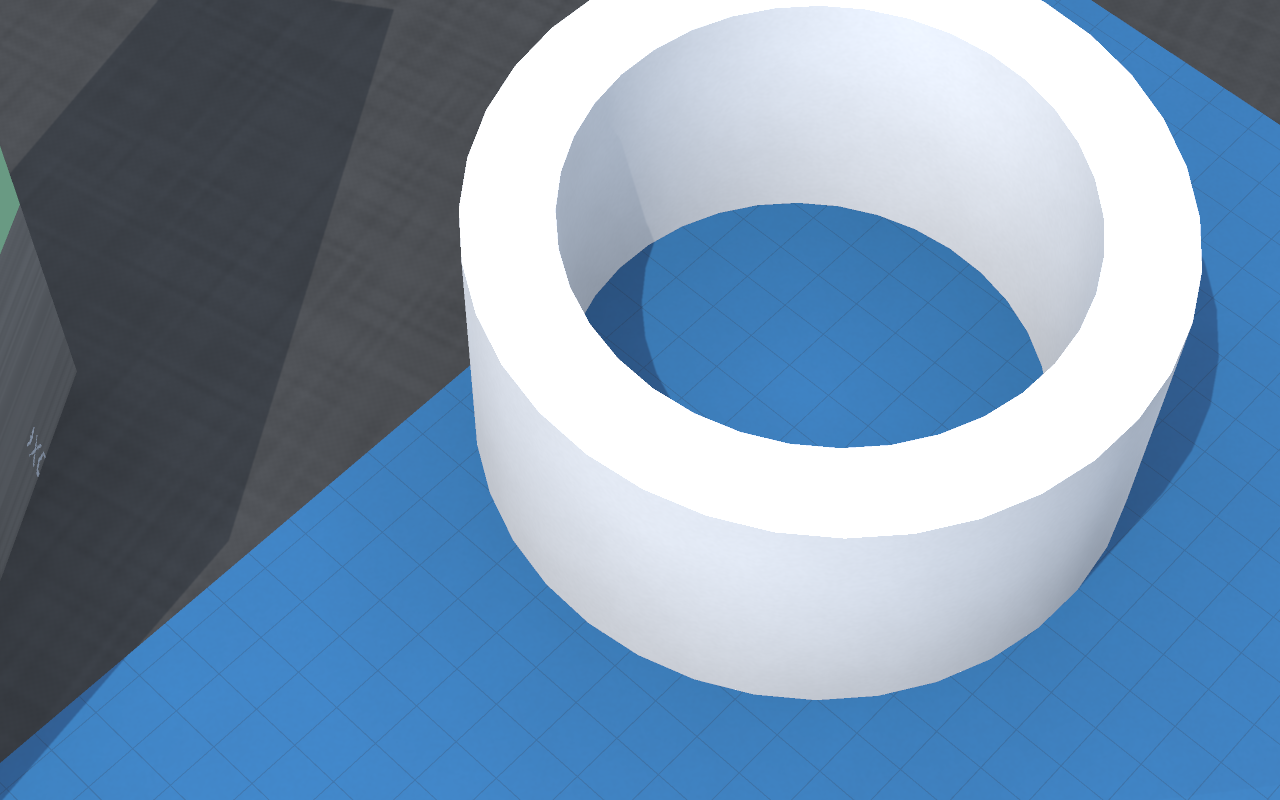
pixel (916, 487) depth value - 12.1 in
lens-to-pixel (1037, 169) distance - 14.0 in
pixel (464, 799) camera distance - 13.2 in
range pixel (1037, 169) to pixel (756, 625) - 3.2 in
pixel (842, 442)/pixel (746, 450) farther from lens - pixel (842, 442)
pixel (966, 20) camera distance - 13.8 in
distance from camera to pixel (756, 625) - 12.9 in
